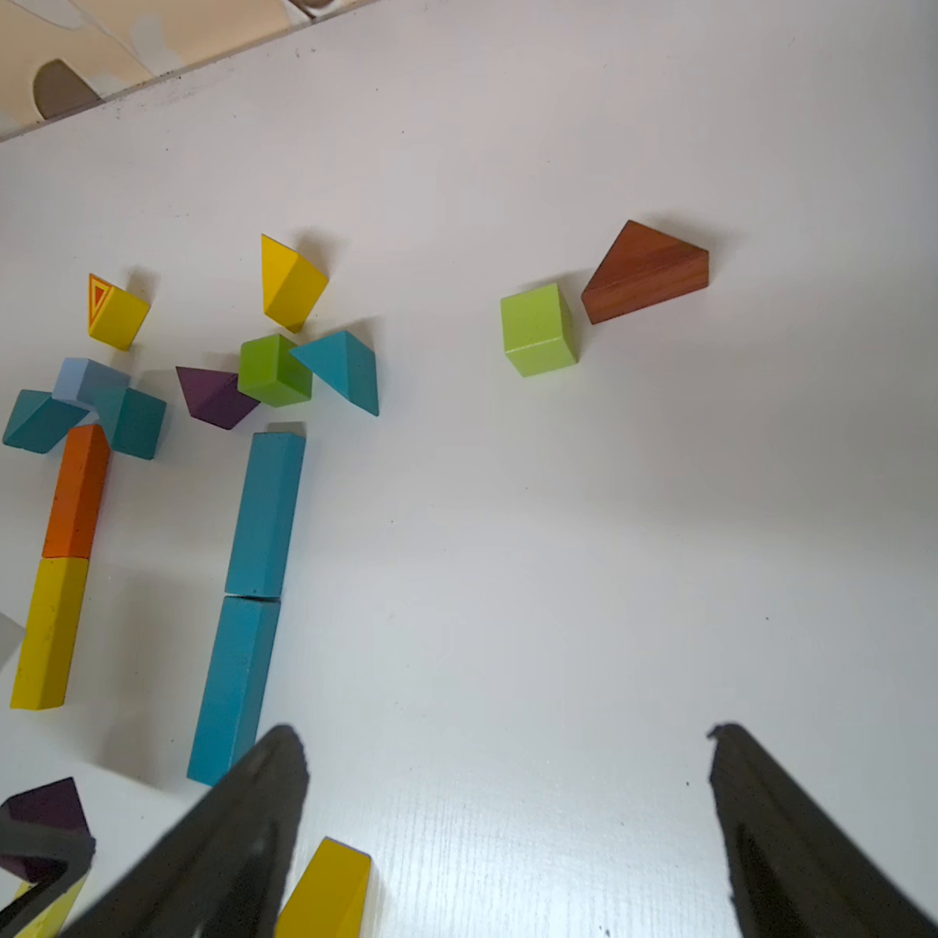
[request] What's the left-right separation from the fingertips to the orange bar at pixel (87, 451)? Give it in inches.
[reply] left 11.7 inches
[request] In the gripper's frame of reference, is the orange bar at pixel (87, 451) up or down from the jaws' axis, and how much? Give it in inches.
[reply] down 3.0 inches
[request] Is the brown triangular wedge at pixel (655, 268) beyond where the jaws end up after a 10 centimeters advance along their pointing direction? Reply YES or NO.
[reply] YES
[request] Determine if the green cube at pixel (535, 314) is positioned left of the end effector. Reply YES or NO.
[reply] NO
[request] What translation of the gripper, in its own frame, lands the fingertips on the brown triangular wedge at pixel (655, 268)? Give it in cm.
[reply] right 7.1 centimeters / up 5.3 centimeters / forward 19.1 centimeters
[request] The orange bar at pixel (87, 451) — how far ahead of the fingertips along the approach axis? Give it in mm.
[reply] 274 millimeters
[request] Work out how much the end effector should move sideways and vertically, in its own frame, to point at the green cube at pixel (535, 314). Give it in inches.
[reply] right 0.7 inches / up 1.3 inches
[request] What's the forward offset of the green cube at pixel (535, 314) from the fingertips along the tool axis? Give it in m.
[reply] 0.199 meters
